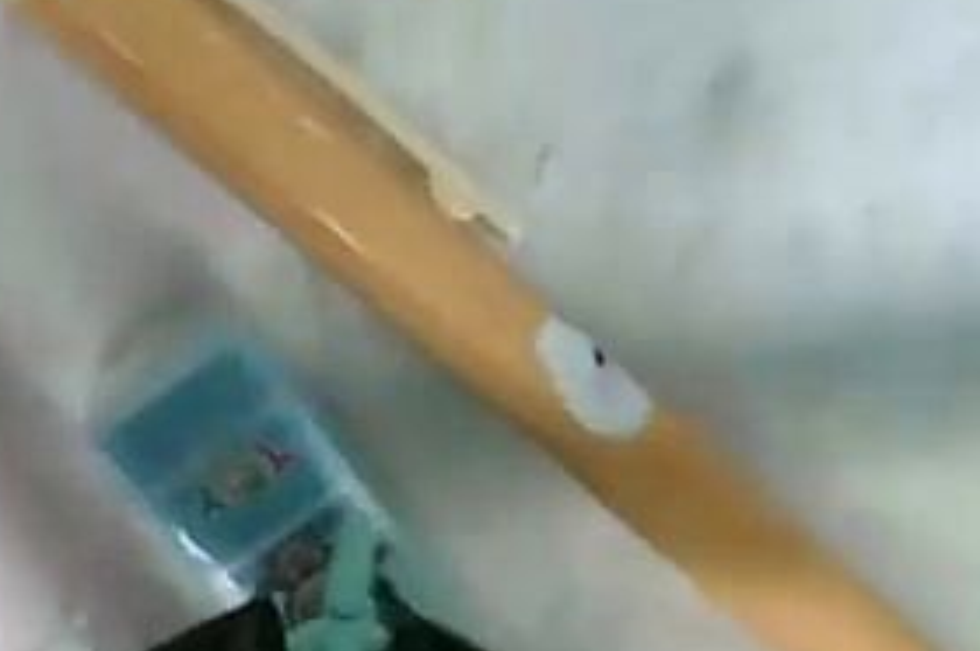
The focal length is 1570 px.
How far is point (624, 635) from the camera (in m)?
0.169
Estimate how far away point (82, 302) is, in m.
0.145
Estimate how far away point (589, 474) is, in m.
0.156
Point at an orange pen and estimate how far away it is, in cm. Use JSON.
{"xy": [166, 26], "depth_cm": 13.2}
